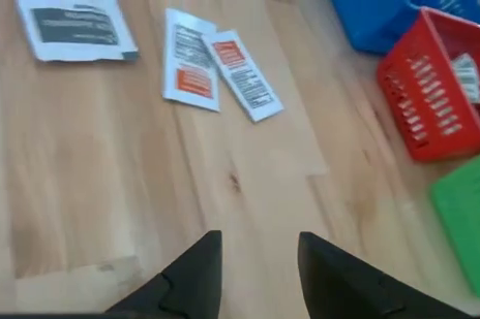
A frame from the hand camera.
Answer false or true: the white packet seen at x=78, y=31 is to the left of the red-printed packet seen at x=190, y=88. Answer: true
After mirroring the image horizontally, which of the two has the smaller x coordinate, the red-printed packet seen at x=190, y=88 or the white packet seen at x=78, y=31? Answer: the red-printed packet
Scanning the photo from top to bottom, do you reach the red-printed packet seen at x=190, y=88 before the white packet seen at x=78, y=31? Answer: no
